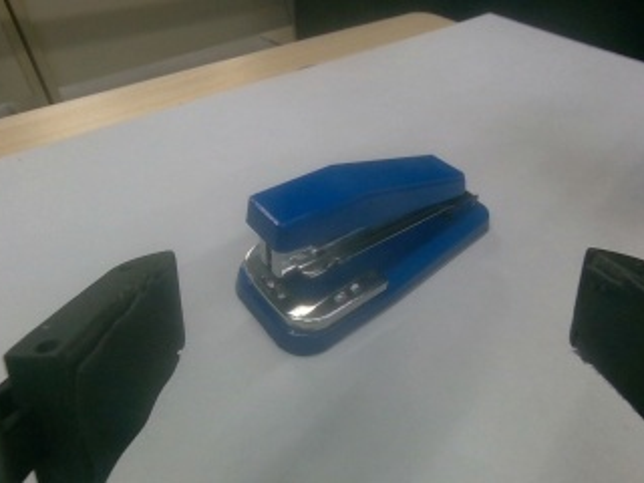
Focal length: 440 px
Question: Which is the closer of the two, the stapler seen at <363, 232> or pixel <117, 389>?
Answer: pixel <117, 389>

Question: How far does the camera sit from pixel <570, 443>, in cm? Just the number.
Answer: 15.4

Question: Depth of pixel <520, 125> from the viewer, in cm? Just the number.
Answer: 32.2

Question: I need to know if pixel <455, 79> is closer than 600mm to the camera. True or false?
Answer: true

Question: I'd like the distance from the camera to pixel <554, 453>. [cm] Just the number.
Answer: 15.2

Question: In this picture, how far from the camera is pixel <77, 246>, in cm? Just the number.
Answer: 21.9

